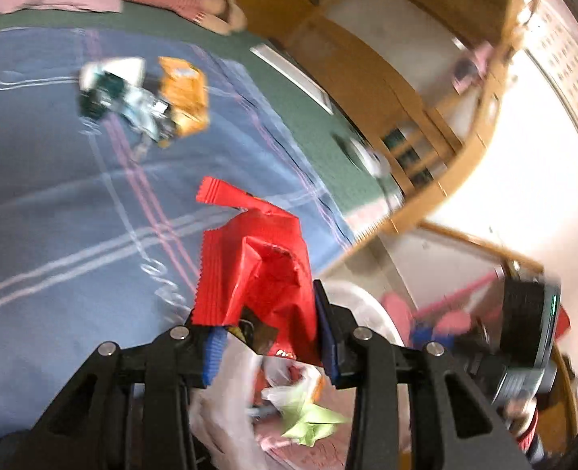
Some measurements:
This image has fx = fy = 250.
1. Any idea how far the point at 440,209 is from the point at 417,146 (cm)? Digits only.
37.7
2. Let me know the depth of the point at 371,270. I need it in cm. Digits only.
142.5
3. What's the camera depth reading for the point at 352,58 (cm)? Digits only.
124.4
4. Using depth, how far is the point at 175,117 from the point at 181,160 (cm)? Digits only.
6.5
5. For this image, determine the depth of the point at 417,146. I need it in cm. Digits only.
120.0
